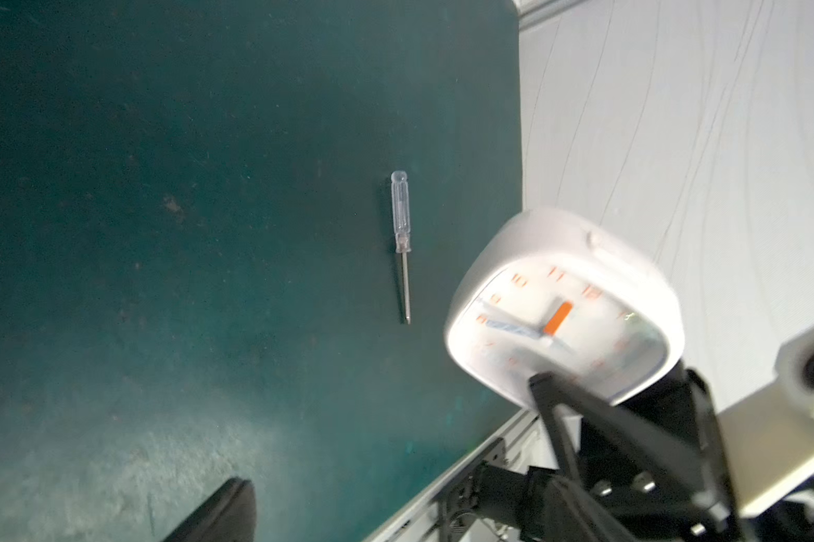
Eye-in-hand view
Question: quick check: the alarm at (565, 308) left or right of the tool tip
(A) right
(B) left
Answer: A

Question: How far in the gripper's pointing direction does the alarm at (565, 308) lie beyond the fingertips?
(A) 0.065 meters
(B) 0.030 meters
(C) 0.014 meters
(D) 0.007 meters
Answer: A

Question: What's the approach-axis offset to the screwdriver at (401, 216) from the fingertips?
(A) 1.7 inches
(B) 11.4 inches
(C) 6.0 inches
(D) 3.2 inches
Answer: B

